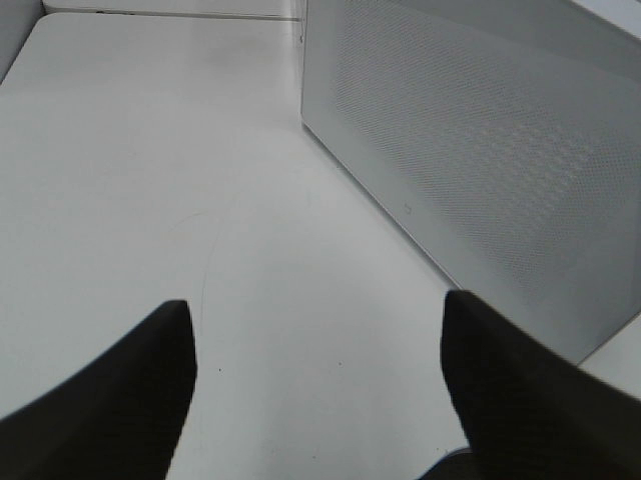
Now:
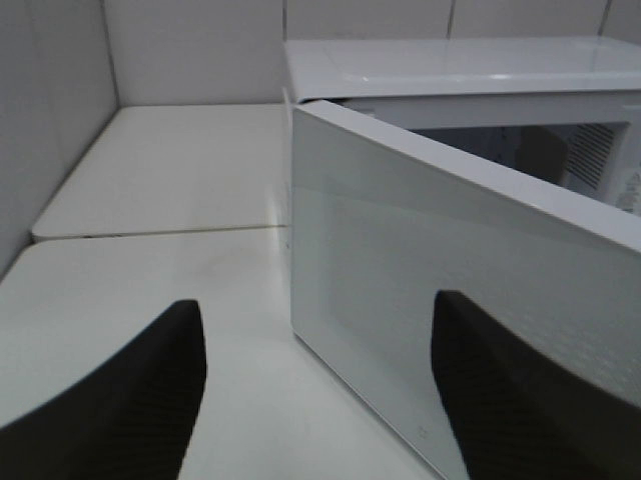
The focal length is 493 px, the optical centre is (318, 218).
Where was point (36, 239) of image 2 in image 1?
[49, 10]
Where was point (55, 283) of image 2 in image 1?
[72, 56]
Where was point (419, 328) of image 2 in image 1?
[418, 116]
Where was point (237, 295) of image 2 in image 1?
[249, 85]
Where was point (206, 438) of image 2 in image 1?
[221, 200]
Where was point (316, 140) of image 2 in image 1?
out of view
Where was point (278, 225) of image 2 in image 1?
[292, 18]
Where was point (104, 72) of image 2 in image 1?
out of view
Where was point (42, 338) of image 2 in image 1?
[67, 106]
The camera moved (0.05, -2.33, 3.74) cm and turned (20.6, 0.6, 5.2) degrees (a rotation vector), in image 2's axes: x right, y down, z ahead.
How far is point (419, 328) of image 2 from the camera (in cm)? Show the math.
Match in image 1: (418, 116)
Lens distortion: small
Without the rotation = (418, 116) rotated by (-20.6, -0.6, -5.2) degrees = (410, 287)
Parallax in y = 287 - 328 = -41 px
Pixels from centre = 287 - 218 = 69 px
Depth = (focal length * move down - pixels from centre * move ahead) / parallax = (493 * (-2.33) - 69 * 3.74) / (-41) = (-1148.69 - 258.06) / (-41) = -1406.75 / (-41) = 34.3 cm
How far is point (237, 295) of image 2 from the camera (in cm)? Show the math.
Match in image 1: (249, 85)
Lens distortion: small
Without the rotation = (249, 85) rotated by (-20.6, -0.6, -5.2) degrees = (242, 272)
Parallax in y = 272 - 295 = -23 px
Pixels from centre = 272 - 218 = 54 px
Depth = (focal length * move down - pixels from centre * move ahead) / parallax = (493 * (-2.33) - 54 * 3.74) / (-23) = (-1148.69 - 201.96) / (-23) = -1350.65 / (-23) = 58.7 cm
